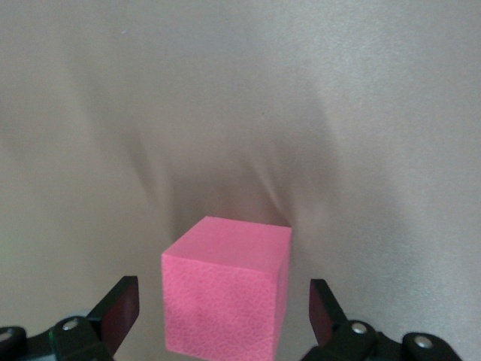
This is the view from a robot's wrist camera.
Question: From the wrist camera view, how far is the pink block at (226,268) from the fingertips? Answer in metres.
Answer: About 0.030 metres.

